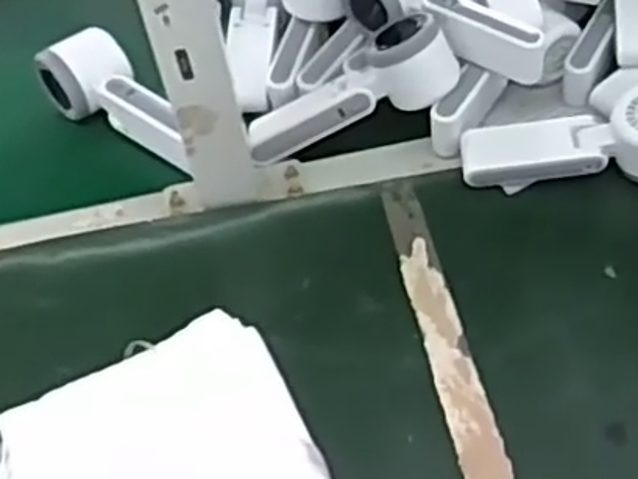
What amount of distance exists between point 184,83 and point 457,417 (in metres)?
0.26

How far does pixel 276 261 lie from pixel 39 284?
152 mm

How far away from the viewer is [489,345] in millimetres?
586

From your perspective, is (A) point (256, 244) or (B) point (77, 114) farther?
(B) point (77, 114)

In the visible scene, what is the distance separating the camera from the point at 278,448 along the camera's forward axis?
0.53 meters

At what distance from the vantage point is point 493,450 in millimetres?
548

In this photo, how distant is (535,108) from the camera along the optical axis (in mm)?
726

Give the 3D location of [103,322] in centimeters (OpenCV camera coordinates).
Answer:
(-13.4, 5.1, 62.8)

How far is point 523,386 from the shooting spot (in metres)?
0.56

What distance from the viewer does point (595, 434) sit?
1.775 feet

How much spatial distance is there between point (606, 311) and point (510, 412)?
9.3cm

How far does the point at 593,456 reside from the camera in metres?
0.54

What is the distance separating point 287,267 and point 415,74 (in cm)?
17.1

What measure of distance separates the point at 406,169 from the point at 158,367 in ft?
0.77

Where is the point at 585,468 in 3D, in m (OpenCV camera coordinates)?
(0.153, 0.132, 0.531)

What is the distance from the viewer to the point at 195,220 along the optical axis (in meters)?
0.67

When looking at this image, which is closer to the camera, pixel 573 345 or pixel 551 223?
pixel 573 345

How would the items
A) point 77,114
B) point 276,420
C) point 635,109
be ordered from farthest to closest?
point 77,114
point 635,109
point 276,420

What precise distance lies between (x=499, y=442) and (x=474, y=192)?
7.52 inches

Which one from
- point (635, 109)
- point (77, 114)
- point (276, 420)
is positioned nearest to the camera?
point (276, 420)

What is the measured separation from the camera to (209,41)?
1.859ft

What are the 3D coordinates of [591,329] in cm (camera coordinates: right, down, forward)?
(17.2, 5.8, 57.7)

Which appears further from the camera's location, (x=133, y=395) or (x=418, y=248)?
(x=418, y=248)
